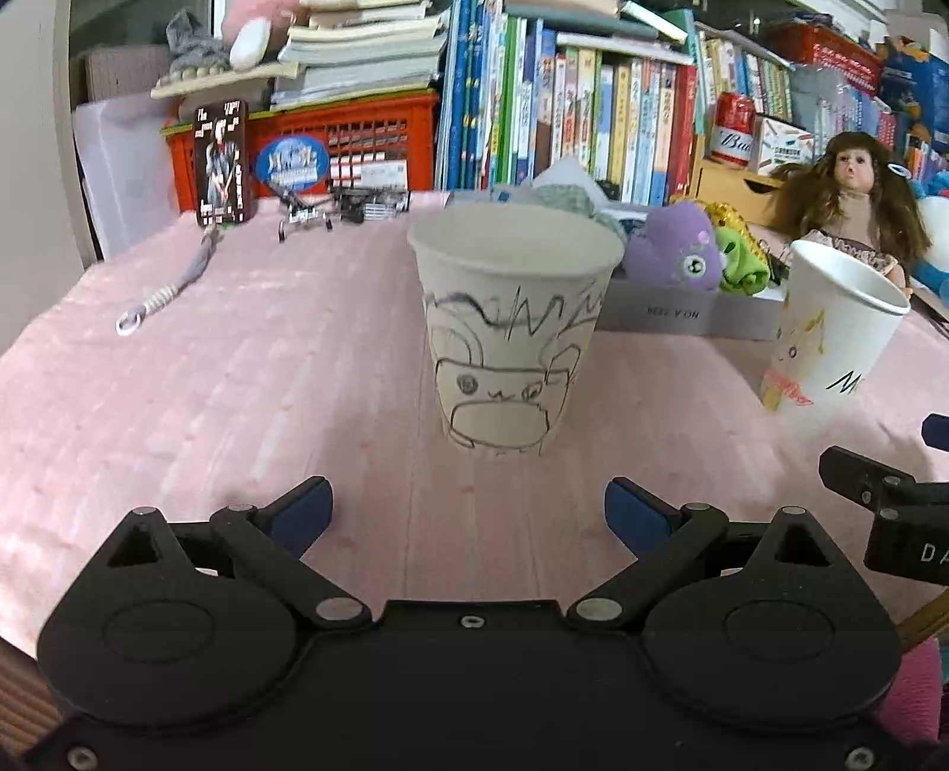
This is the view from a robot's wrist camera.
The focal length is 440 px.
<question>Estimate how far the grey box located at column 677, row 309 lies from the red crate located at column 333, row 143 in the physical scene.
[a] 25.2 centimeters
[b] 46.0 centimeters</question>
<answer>b</answer>
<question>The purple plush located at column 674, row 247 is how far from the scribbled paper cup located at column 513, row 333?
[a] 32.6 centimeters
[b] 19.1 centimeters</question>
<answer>b</answer>
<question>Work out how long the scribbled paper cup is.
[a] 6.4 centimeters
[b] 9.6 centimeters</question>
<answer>b</answer>
